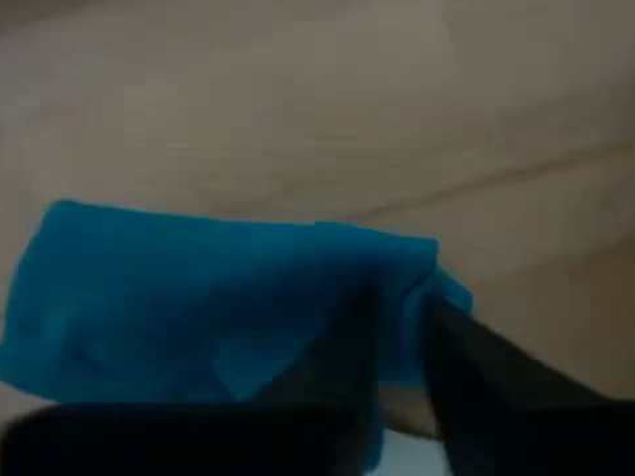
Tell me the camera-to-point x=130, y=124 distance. 0.127 m
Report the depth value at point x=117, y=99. 0.128 m
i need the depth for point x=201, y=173 0.124 m
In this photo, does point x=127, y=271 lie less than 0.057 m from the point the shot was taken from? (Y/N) N
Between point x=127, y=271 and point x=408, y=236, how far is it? 0.075 m
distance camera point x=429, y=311 0.093 m
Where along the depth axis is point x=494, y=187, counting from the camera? 0.113 m
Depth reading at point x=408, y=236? 0.113 m
